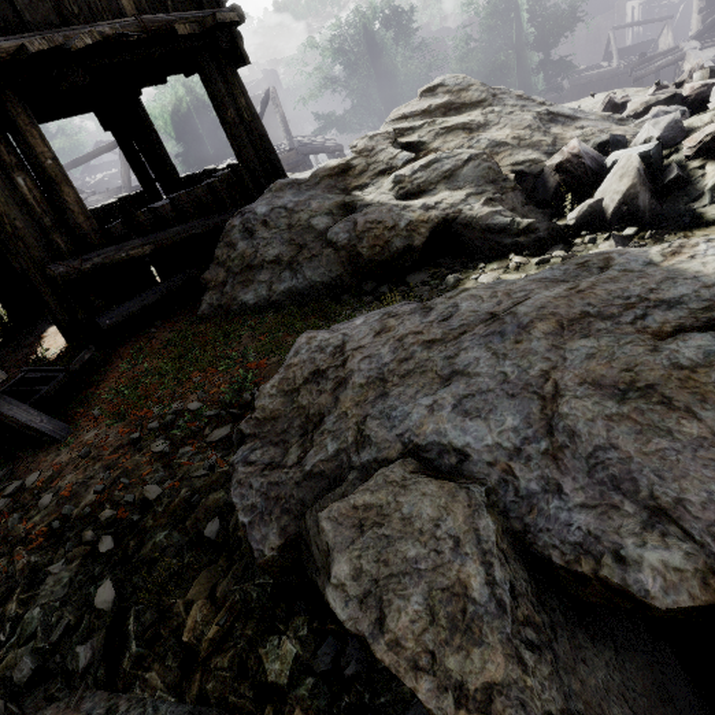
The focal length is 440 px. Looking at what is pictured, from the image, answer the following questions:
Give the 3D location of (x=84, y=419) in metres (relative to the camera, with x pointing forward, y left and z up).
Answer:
(3.82, 2.34, -0.53)

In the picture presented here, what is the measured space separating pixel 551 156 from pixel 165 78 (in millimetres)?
6477

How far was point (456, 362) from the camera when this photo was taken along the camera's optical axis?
172cm

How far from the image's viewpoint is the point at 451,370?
1.72 meters

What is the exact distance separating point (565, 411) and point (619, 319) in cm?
48

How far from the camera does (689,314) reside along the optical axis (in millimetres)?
1537

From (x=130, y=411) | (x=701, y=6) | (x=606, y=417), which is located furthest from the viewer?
(x=701, y=6)

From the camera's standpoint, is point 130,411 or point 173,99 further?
point 173,99

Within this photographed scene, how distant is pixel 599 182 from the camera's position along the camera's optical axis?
4.24 m

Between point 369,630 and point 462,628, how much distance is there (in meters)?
0.25

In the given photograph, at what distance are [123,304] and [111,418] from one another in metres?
2.04

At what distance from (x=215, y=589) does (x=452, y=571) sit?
1413 mm

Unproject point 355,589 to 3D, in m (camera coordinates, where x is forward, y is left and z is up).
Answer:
(1.28, 0.00, -0.66)

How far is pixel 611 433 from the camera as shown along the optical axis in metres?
1.29

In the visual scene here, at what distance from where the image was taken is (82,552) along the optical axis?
256cm

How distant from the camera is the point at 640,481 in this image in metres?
1.17

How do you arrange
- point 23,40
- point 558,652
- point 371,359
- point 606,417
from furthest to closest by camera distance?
point 23,40
point 371,359
point 606,417
point 558,652

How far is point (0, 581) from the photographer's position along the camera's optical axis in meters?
2.58

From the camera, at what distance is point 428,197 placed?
14.7ft

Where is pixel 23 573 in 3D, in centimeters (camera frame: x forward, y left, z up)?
(258, 190, -123)

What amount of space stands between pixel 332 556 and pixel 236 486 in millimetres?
685

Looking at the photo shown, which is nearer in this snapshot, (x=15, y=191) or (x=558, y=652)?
(x=558, y=652)

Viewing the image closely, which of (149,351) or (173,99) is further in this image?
(173,99)
